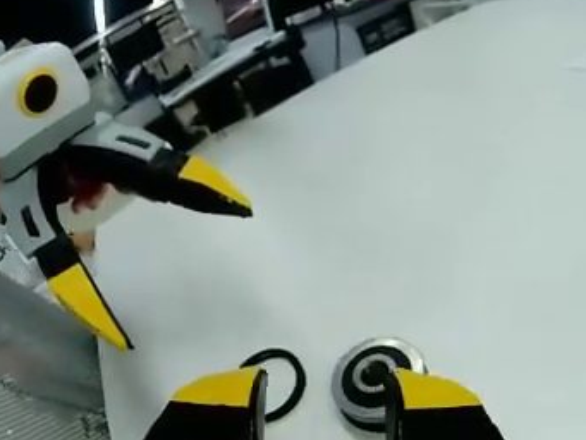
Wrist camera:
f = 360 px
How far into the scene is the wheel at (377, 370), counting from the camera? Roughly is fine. I'd say 15 centimetres.
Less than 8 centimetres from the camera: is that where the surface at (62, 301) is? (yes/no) no
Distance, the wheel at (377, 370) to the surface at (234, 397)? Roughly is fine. About 8 centimetres.
